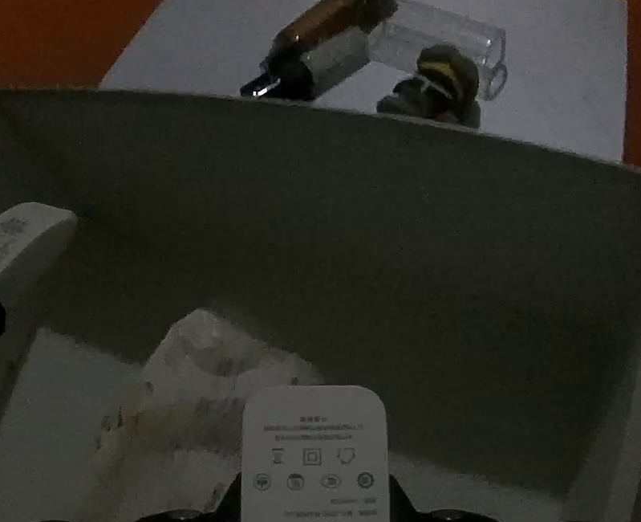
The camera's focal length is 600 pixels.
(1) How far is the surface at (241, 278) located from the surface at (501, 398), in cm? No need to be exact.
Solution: Around 16cm, point to point.
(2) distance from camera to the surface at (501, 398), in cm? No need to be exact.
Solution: Looks like 28cm.
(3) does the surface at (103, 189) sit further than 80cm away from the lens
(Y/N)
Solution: N.
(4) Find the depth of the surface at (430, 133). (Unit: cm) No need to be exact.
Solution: Somewhere near 21cm.
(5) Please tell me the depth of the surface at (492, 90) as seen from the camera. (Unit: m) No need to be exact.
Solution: 0.34m.
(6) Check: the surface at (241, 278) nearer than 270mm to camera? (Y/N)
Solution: N.
